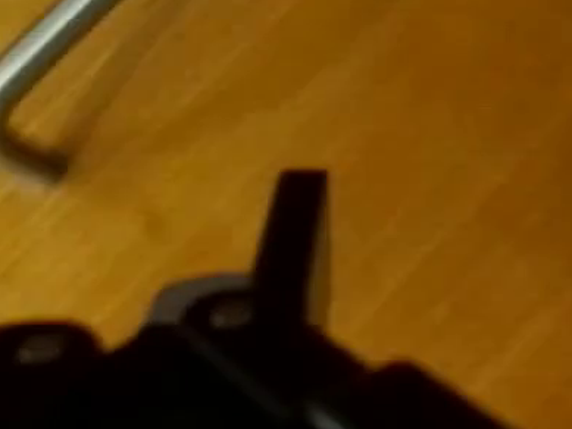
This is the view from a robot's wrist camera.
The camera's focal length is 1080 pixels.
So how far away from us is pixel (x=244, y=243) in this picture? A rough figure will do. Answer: 9 inches.
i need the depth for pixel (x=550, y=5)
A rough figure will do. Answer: 9 inches.
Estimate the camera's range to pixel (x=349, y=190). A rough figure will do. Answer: 9 inches.
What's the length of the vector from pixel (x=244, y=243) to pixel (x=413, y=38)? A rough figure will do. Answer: 2 inches.
